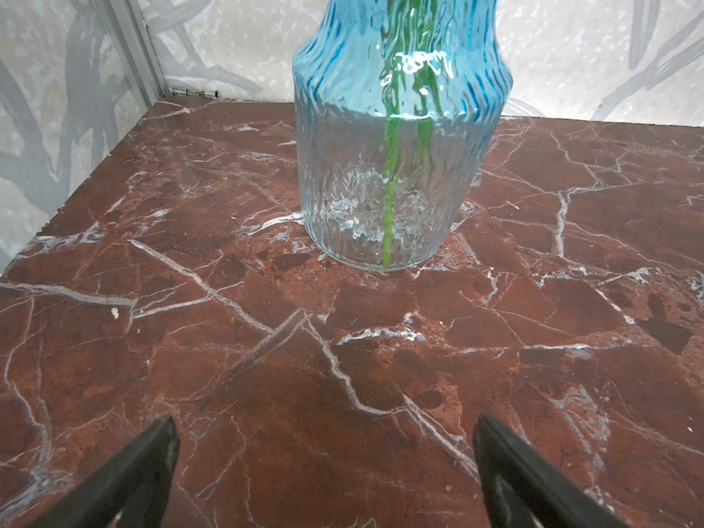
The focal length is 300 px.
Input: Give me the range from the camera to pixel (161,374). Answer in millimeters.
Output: 164 millimeters
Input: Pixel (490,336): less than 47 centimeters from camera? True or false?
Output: true
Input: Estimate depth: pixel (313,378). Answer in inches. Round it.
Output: 7 inches
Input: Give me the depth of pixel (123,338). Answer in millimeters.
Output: 173 millimeters
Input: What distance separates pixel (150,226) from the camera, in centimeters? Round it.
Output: 23 centimeters
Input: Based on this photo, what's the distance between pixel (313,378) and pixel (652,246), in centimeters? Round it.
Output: 29 centimeters
